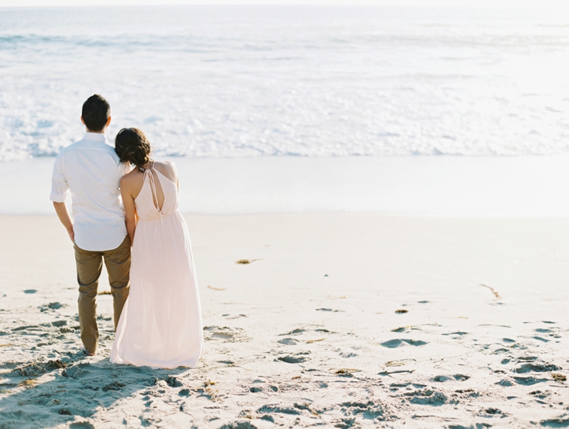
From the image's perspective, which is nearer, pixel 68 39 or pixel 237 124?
pixel 237 124

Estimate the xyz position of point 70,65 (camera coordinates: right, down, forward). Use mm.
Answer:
(-7995, -5566, 19828)

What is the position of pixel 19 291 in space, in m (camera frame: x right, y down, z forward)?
(-2.28, 0.66, 4.55)

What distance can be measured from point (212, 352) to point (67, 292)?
5.83 ft

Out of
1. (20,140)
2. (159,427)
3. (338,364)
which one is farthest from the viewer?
(20,140)

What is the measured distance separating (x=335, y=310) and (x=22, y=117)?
11.4 m

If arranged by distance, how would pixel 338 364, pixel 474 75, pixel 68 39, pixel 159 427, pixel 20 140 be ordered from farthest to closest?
pixel 68 39
pixel 474 75
pixel 20 140
pixel 338 364
pixel 159 427

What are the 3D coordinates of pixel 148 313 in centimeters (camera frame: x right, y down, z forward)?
(-84, 61, 327)

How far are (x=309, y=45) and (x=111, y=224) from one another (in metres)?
24.6

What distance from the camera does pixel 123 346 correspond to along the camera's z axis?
3.28m

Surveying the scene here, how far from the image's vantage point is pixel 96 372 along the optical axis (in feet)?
10.2

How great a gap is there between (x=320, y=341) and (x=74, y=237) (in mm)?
1730

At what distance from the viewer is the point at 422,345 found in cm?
348

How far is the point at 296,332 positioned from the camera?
12.5ft

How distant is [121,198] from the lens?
3236 mm

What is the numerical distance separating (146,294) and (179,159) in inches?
277

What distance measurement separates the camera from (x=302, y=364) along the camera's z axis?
323 cm

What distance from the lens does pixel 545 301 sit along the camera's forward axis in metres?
4.23

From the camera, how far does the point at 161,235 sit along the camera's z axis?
3205 mm

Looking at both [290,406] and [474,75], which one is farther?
[474,75]

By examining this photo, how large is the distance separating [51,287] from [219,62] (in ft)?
58.0

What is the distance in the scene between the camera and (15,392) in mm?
2807

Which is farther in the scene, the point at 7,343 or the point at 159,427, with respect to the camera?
the point at 7,343
